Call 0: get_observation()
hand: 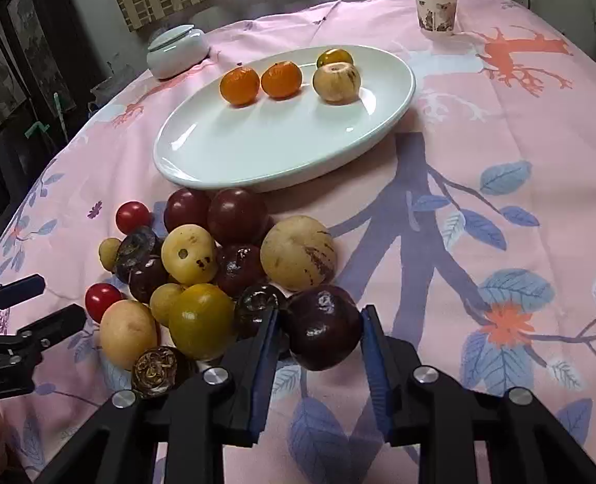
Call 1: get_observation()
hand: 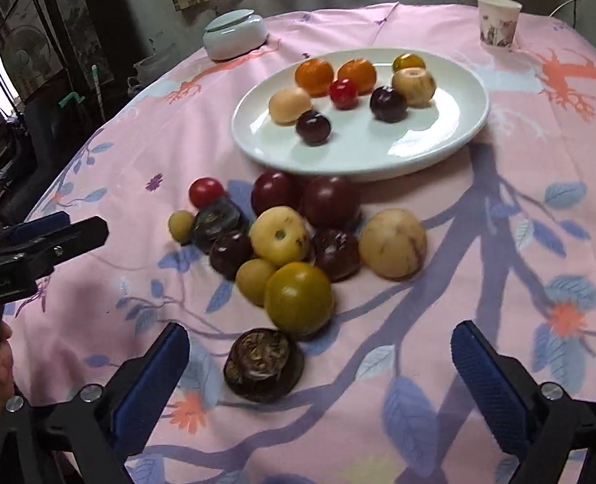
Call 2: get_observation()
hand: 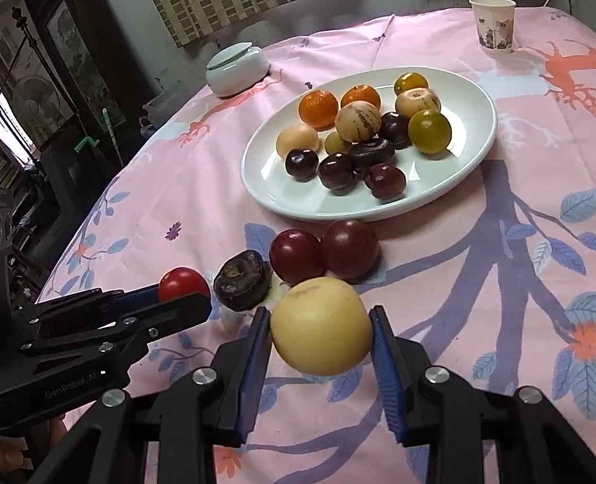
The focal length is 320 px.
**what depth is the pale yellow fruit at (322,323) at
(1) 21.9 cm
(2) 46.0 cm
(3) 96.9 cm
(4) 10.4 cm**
4

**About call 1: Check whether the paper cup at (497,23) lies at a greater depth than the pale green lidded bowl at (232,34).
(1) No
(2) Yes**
1

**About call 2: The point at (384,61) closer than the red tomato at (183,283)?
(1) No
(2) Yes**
1

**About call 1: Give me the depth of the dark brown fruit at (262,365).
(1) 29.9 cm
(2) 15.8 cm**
2

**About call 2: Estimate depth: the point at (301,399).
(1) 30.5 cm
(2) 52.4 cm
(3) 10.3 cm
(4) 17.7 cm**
4

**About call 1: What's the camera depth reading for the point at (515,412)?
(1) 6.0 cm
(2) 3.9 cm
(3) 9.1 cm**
1

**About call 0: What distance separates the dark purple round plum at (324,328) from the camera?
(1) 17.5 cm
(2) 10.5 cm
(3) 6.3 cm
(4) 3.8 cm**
2

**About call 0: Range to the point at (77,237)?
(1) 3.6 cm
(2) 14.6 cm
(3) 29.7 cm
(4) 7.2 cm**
3

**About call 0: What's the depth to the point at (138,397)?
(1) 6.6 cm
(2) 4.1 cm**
1

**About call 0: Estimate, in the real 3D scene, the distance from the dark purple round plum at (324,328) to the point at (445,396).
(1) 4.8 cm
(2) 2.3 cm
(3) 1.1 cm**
1

